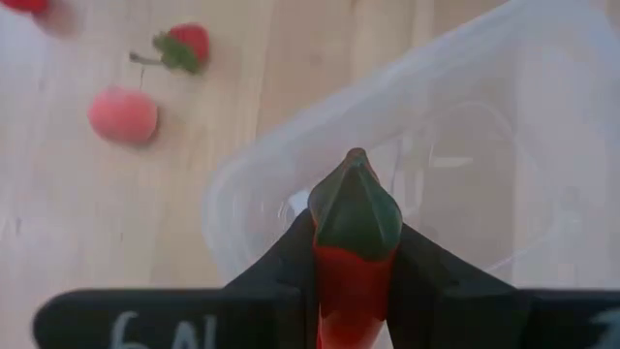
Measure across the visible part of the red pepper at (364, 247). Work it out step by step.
Actual size ~ 2.0 cm
Opposite edges: (314, 252), (397, 245)
Size in pixels = sqrt((397 - 314)**2 + (252 - 245)**2) = 83 px
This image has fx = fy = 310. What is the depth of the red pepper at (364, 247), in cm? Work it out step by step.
Depth = focal length * actual size / size in pixels = 310 * 2.0 / 83 = 7.5 cm
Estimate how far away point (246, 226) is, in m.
0.171
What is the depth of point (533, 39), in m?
0.175
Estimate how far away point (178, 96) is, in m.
0.182
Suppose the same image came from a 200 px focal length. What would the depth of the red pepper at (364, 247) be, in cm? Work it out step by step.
Depth = focal length * actual size / size in pixels = 200 * 2.0 / 83 = 4.8 cm
